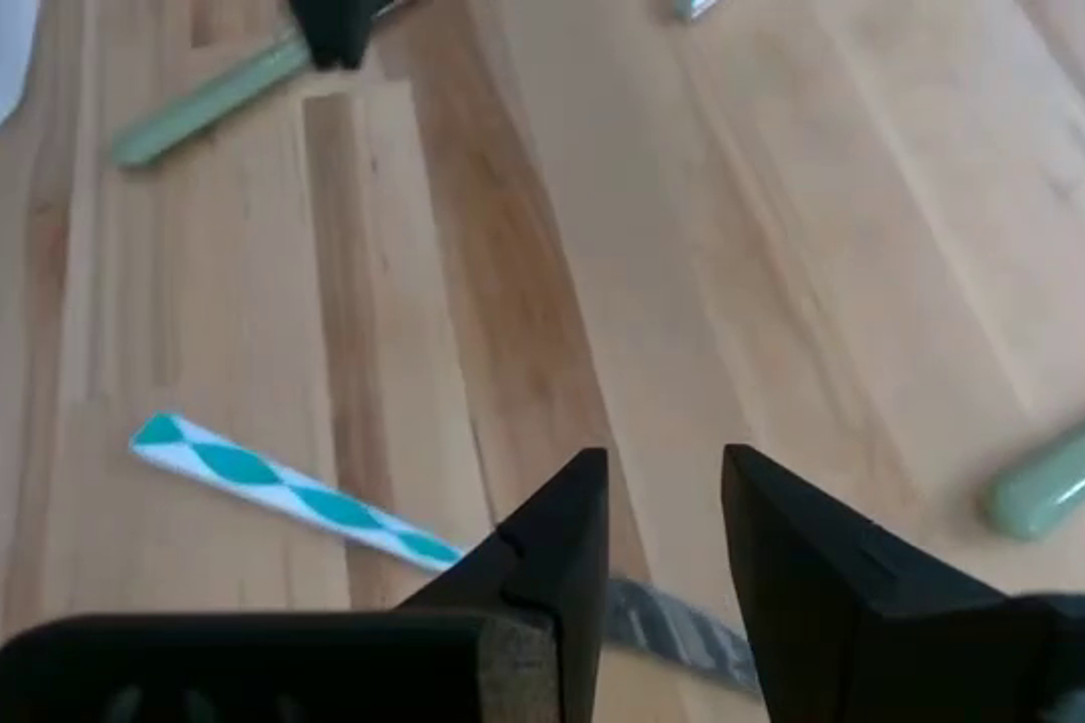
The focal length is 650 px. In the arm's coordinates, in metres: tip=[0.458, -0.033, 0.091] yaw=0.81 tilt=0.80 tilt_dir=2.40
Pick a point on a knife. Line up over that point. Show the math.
Knife: at (656, 625)
Going straight down, the gripper lands at: (647, 559)
Offset right in the picture ≈ 0.002 m
Offset up in the picture ≈ -0.018 m
Picture right, in the arm's axes = (cos(yaw), sin(yaw)) = (cos(0.81), sin(0.81)) = (0.689, 0.724)
Picture up, in the arm's axes = (-sin(yaw), cos(yaw)) = (-0.724, 0.689)
Move = offset right * picture right + offset up * picture up = 0.002 * (0.689, 0.724) + (-0.018) * (-0.724, 0.689) = (0.014, -0.011) m
New position = tip + move = (0.458, -0.033) + (0.014, -0.011) = (0.472, -0.044) m
Distance to move = sqrt(0.014^2 + (-0.011)^2) = 0.018 m
Lined up already (within 0.02 m)? 0.018 < 0.02, so yes
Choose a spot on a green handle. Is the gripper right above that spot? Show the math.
Green handle: at (1043, 489)
Going straight down, the gripper lands at: (647, 559)
Offset right in the picture ≈ 0.120 m
Offset up in the picture ≈ 0.019 m
Picture right, in the arm's axes = (cos(yaw), sin(yaw)) = (cos(0.81), sin(0.81)) = (0.689, 0.724)
Picture up, in the arm's axes = (-sin(yaw), cos(yaw)) = (-0.724, 0.689)
Move = offset right * picture right + offset up * picture up = 0.120 * (0.689, 0.724) + 0.019 * (-0.724, 0.689) = (0.069, 0.100) m
New position = tip + move = (0.458, -0.033) + (0.069, 0.100) = (0.527, 0.067) m
Distance to move = sqrt(0.069^2 + 0.100^2) = 0.121 m
Lined up (within 0.02 m)? 0.121 >= 0.02, so no
